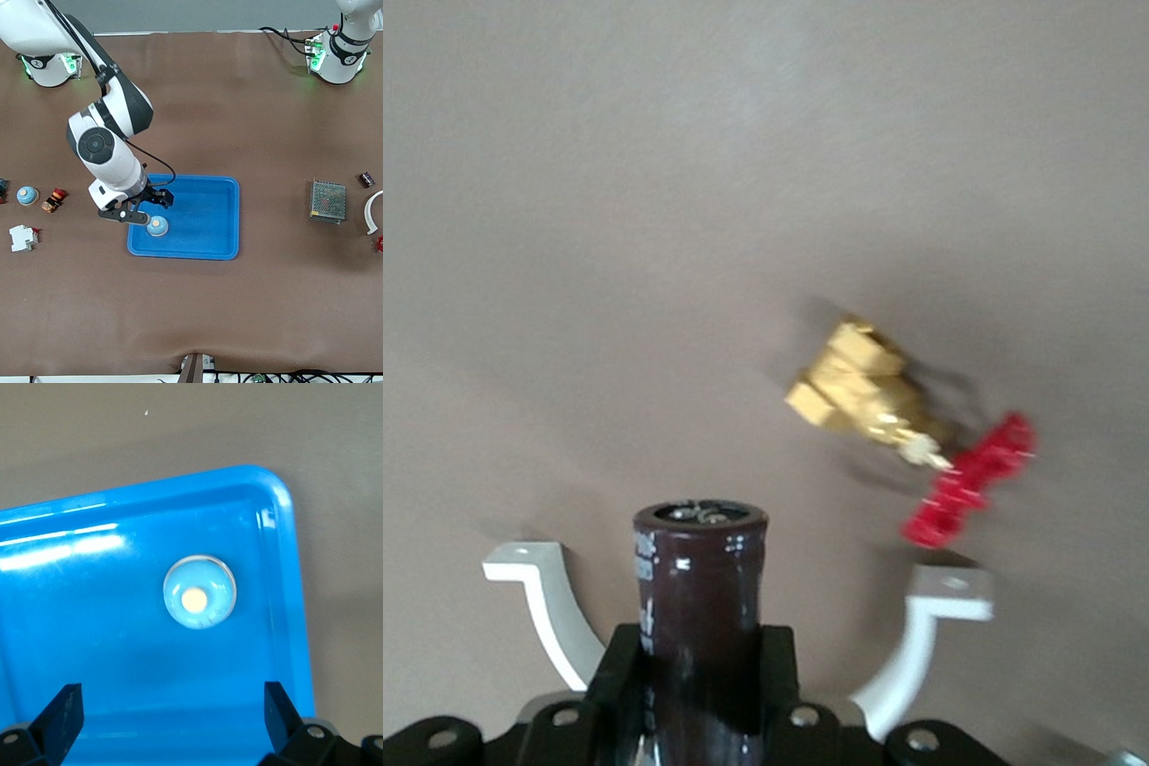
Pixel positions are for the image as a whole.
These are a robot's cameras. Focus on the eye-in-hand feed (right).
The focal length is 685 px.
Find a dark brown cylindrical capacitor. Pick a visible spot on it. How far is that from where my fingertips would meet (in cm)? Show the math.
Where the fingertips would meet: at (701, 688), depth ≈ 16.4 cm
Dark brown cylindrical capacitor: at (699, 616), depth ≈ 13.8 cm
Forward = object depth − fingertip depth = 13.8 − 16.4 = -2.6 cm
Right of the fingertips ≈ 0.1 cm
Down from the fingertips ≈ -2.4 cm
Straight-line distance = √(forward² + right² + down²) = √((-2.6)² + 0.1² + (-2.4)²) = 3.5 cm
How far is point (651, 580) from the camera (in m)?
0.141
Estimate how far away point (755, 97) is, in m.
0.224
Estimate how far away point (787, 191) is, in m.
0.230
